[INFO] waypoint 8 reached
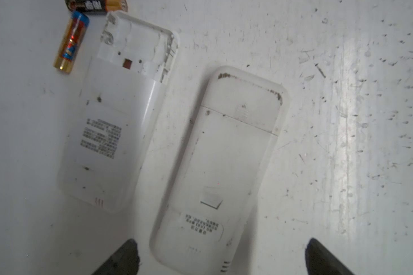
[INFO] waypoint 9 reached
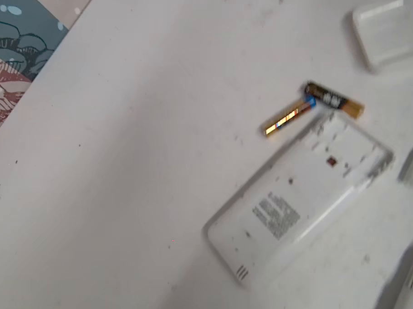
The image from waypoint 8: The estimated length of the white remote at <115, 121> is 0.12 m.
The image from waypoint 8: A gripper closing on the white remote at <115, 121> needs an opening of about 0.05 m.
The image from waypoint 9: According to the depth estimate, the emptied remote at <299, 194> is 0.20 m from the camera.
